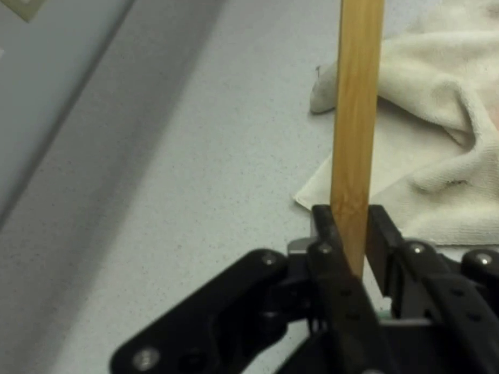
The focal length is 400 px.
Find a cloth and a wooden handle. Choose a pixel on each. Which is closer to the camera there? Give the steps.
Cloth: at (495, 154), depth ≈ 27.3 cm
Wooden handle: at (366, 70), depth ≈ 15.2 cm
Depths: 15.2 < 27.3
Closer to the camera: wooden handle
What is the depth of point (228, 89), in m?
0.500
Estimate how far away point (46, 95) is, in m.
0.442
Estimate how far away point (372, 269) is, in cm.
15.3
